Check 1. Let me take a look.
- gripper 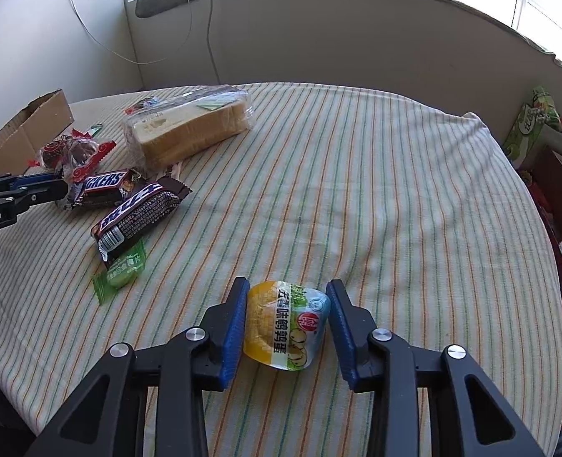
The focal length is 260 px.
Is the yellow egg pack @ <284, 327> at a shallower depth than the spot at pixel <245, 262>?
Yes
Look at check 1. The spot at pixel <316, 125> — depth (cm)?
22.7 cm
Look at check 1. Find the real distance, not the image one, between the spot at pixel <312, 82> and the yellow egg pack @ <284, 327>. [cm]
63.4 cm
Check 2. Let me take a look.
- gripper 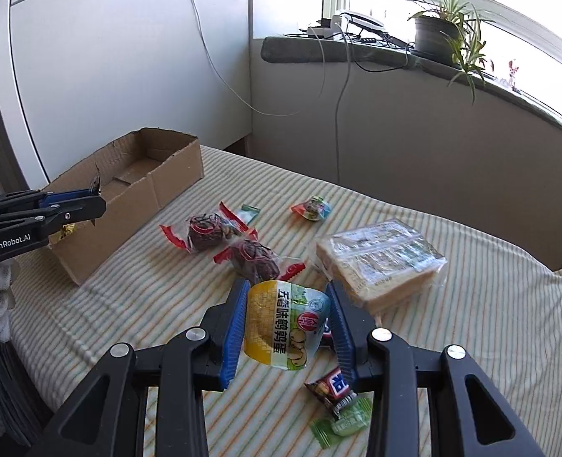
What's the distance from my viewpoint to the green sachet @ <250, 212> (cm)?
31.3 cm
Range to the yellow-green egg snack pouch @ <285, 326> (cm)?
10.1 cm
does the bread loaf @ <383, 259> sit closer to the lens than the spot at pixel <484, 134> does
Yes
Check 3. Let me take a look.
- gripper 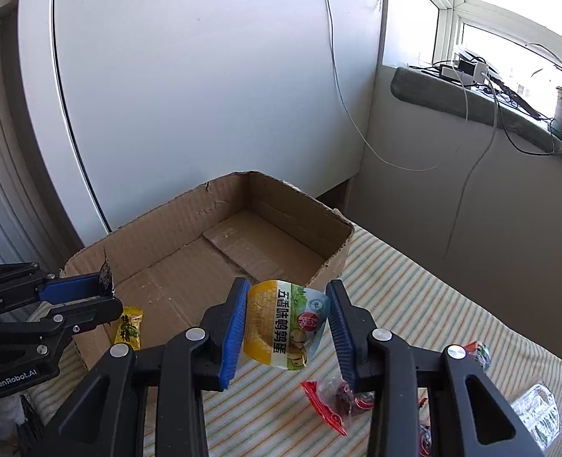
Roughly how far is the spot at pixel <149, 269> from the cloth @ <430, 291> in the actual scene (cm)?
32.3 cm
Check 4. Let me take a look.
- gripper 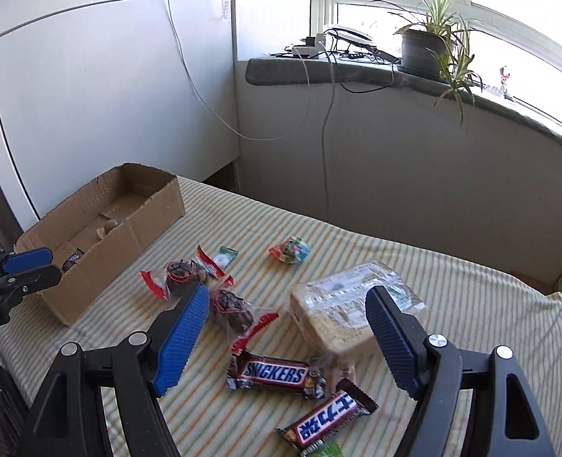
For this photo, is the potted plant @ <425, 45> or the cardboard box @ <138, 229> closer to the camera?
The cardboard box
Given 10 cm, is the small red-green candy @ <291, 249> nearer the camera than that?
No
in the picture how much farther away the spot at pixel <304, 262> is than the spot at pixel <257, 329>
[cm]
8.1 cm
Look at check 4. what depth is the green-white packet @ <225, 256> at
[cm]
30.6 cm
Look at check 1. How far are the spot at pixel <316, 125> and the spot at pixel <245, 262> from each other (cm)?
15.3 cm
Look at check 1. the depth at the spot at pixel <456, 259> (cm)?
13.5 cm
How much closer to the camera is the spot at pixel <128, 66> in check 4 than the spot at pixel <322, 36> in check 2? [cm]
20.9 cm
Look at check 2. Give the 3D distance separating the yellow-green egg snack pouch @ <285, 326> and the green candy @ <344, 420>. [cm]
11.4 cm
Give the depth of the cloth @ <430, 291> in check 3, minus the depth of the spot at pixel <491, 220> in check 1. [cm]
10.4 cm
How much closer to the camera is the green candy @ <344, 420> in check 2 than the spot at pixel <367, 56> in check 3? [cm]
31.9 cm
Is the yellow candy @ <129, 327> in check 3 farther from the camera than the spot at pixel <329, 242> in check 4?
No
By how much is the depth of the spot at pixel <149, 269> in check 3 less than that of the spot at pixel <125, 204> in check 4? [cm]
12.5 cm
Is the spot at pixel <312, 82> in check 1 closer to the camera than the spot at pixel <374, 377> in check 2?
No
